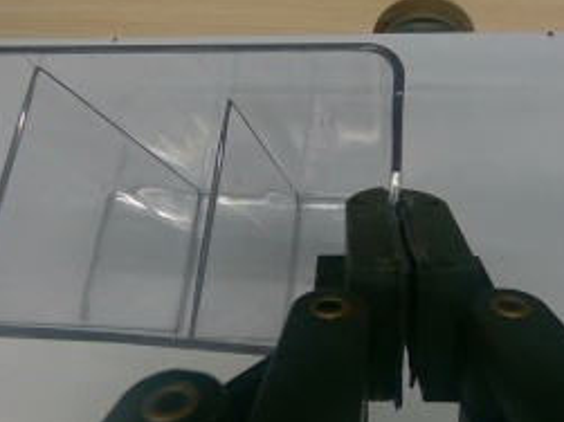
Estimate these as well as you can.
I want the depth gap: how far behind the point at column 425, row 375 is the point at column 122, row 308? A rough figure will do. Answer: 13cm.
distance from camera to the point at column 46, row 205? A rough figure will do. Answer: 23cm.
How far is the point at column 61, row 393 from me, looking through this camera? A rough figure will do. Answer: 20cm.
